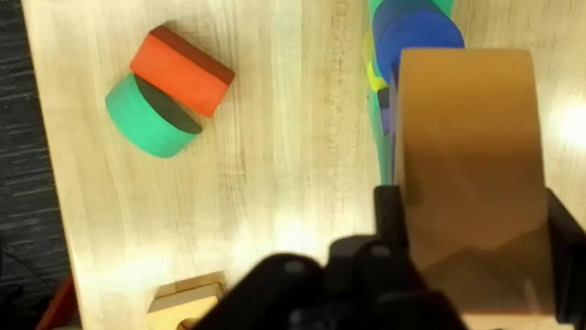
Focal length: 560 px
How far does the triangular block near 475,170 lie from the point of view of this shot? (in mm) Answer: Its depth is about 150 mm.
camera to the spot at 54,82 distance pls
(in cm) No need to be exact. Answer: Roughly 53 cm.
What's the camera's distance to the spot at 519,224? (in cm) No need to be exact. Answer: That's 14 cm.
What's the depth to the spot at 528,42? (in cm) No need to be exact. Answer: Looks like 49 cm.
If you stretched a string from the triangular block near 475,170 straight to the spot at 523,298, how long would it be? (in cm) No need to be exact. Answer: Around 4 cm, point to point.
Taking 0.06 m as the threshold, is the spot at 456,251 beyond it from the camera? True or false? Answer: true
